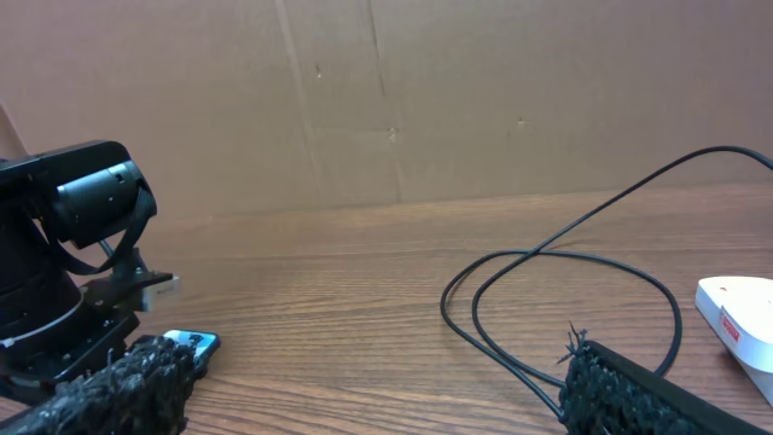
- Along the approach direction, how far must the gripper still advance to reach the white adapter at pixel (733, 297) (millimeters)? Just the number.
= 171
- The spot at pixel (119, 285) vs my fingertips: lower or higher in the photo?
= higher
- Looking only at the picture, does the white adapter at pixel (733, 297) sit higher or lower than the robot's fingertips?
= higher
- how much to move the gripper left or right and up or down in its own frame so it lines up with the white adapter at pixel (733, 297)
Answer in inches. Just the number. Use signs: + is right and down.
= +10, +4
